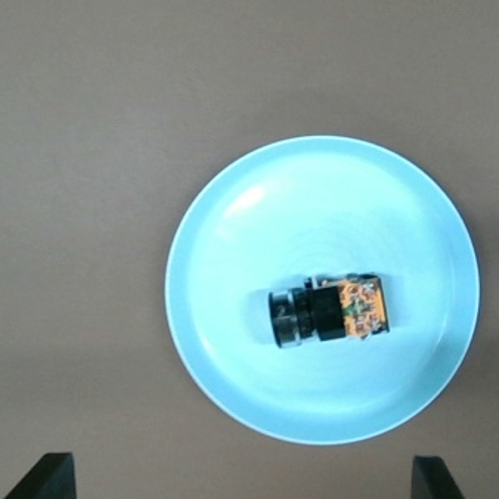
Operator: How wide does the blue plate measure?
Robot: 18.5cm
